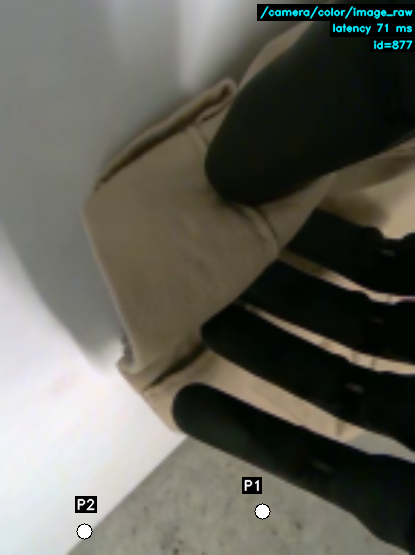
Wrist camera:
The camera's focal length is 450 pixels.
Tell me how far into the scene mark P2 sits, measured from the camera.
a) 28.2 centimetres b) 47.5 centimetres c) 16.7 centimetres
b) 47.5 centimetres
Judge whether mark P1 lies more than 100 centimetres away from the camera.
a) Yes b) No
b) No
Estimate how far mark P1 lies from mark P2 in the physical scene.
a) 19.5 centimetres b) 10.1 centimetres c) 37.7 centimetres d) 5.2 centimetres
a) 19.5 centimetres
